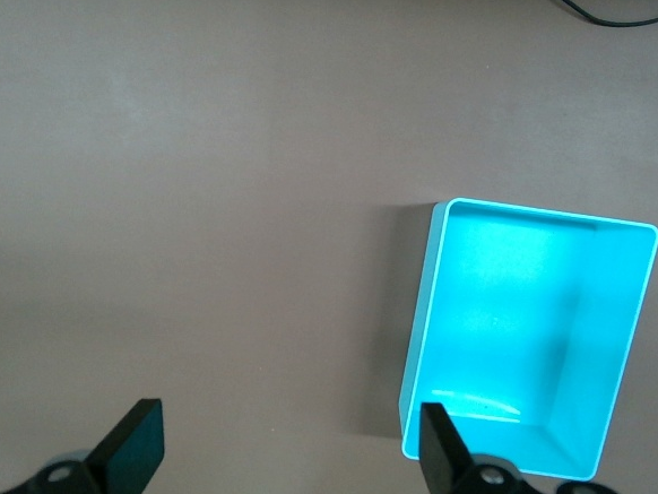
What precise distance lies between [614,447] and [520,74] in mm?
546

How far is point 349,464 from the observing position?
642 millimetres

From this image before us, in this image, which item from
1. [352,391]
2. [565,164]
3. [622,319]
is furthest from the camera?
[352,391]

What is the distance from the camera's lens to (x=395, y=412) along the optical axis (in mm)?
628

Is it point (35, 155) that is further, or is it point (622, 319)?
point (35, 155)

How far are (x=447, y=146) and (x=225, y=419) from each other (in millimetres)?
492

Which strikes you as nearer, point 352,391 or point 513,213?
point 513,213

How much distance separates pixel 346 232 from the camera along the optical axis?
1.924 feet

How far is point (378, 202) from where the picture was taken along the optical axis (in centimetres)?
58.0

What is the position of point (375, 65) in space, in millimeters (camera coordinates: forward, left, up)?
(552, -59, 229)

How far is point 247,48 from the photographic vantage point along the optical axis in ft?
1.802

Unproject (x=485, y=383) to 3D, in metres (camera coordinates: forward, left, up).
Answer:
(0.620, -0.223, -0.195)

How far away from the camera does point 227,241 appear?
0.589 meters

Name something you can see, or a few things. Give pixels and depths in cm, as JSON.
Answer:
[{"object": "bin", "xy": [525, 318], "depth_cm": 60.4}]

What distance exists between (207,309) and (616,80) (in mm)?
611

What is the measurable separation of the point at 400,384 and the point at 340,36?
18.63 inches

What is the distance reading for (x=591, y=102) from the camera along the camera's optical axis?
0.557m

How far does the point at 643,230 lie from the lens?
1.624 feet
